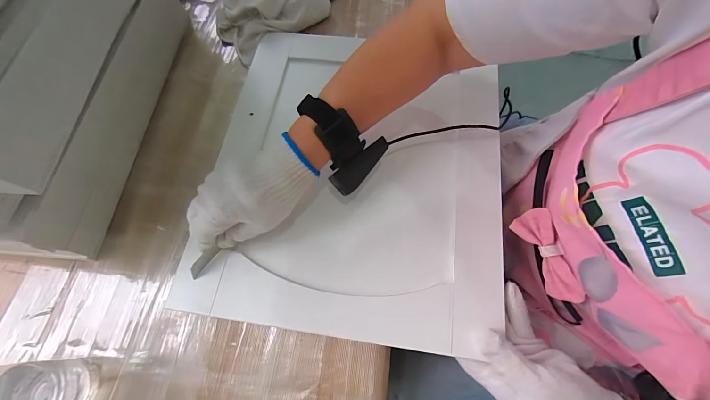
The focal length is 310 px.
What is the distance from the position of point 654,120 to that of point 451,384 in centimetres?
31.3

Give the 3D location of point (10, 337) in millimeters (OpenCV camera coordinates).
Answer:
(-354, 141, 319)

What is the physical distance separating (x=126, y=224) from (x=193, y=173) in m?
0.09

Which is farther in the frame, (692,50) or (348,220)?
(348,220)

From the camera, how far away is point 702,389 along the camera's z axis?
192 millimetres

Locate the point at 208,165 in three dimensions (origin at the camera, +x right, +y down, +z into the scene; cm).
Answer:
(-18.5, -4.4, 39.2)

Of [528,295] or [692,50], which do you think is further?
[528,295]

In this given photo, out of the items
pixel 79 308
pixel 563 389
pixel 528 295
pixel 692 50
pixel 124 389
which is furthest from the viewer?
pixel 528 295

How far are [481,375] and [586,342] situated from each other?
0.15 meters

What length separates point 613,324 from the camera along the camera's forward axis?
24.7 cm

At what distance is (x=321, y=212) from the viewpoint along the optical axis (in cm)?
35.1

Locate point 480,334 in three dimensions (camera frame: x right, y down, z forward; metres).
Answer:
(0.119, 0.128, 0.296)

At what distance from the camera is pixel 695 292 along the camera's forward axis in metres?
0.19

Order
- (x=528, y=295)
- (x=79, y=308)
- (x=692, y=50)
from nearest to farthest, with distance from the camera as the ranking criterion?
(x=692, y=50), (x=79, y=308), (x=528, y=295)

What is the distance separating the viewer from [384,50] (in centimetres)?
30.5

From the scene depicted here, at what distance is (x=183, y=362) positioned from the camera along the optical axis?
0.30 metres

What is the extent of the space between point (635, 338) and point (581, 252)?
0.226 ft

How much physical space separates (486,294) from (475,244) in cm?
5.2

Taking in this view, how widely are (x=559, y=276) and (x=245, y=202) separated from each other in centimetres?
30.3

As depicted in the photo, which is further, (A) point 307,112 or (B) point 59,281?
(B) point 59,281

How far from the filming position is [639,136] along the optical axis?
201 mm

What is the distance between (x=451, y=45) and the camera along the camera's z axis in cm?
29.5

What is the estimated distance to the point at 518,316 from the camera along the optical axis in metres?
0.31
